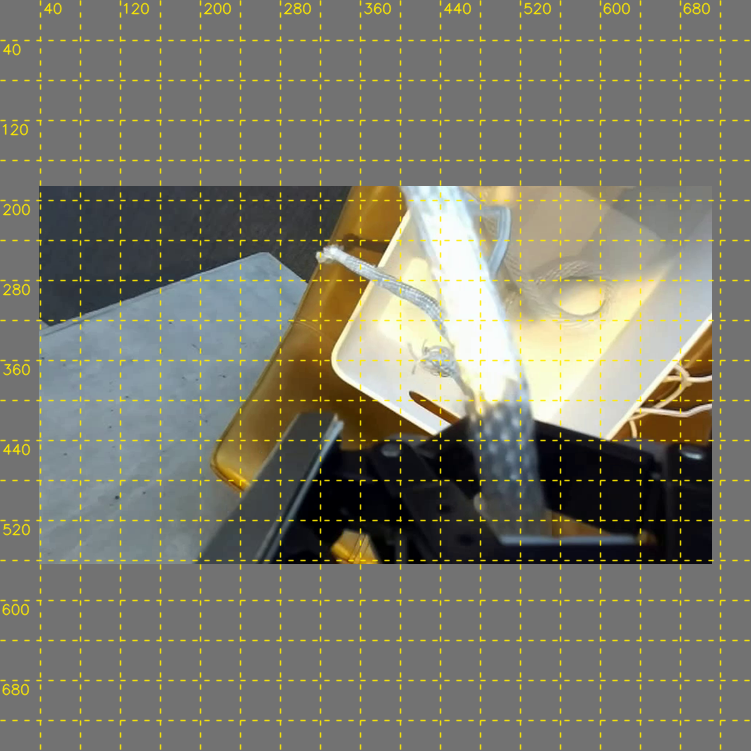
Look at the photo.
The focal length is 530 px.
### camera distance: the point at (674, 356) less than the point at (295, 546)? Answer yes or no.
No.

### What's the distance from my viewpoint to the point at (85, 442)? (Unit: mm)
660 millimeters.

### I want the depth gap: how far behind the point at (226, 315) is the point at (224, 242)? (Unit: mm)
484 millimeters.

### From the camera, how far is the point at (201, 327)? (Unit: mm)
1026 millimeters.

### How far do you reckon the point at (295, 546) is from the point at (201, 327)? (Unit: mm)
991 millimeters.

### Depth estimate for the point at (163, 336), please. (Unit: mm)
928 millimeters.

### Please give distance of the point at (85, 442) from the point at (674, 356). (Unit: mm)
660 millimeters.

